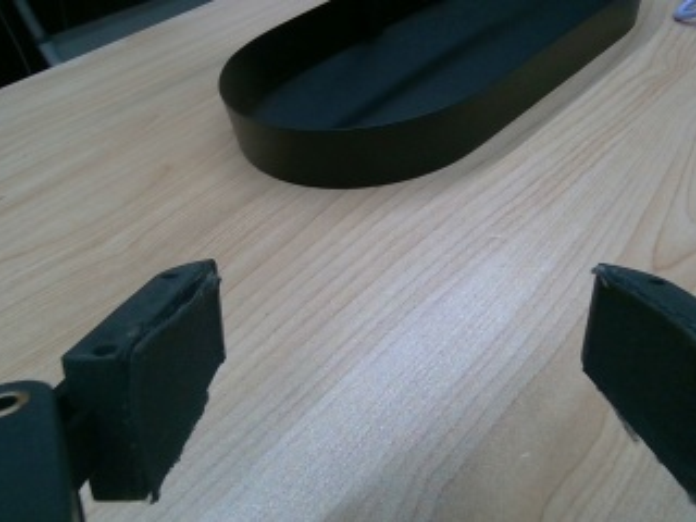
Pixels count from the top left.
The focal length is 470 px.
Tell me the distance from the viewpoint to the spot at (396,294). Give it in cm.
about 17.2 centimeters
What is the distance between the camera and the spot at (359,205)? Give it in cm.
about 21.0 centimeters
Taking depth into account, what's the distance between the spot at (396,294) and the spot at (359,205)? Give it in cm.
about 5.5 centimeters
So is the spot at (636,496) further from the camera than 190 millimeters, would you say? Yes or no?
no
